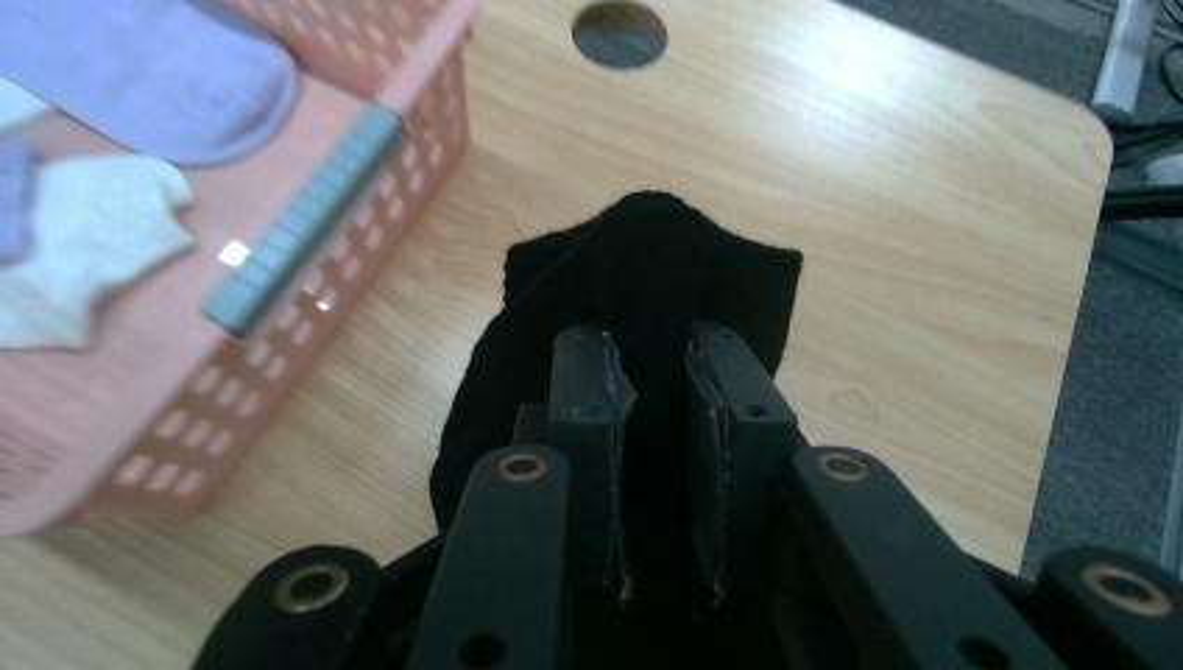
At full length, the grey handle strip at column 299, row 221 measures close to 79 millimetres.
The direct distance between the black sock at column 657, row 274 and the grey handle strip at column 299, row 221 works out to 116 millimetres.
